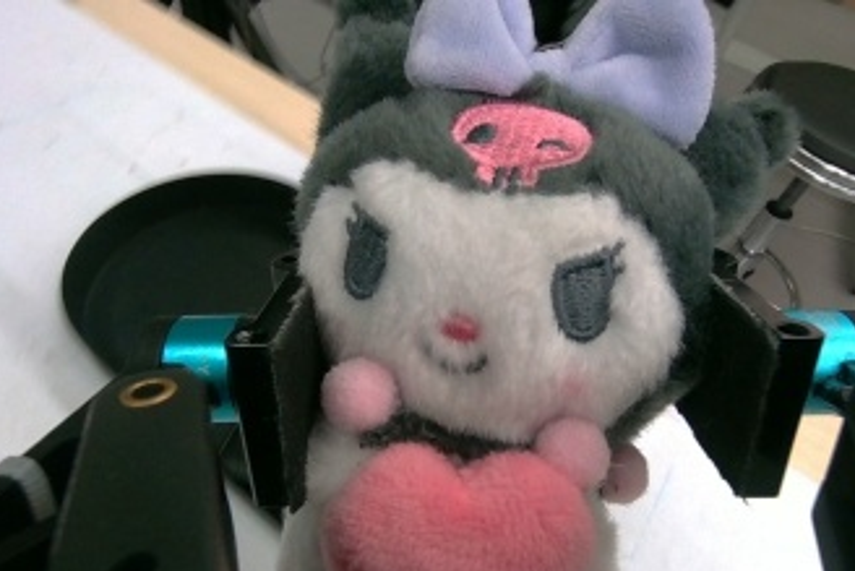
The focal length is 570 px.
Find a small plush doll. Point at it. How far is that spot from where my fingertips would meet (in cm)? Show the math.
Where the fingertips would meet: pixel (497, 356), depth: about 11.2 cm
Small plush doll: pixel (533, 178), depth: about 8.5 cm
Ahead = object depth - fingertip depth = 8.5 - 11.2 = -2.7 cm
Right of the fingertips: about 0.3 cm
Down from the fingertips: about -2.9 cm
Straight-line distance = sqrt(ahead^2 + right^2 + down^2) = sqrt((-2.7)^2 + 0.3^2 + (-2.9)^2) = 4.0 cm
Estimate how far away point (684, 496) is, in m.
0.31
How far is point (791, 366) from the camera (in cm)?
7.9
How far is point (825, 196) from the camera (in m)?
1.65
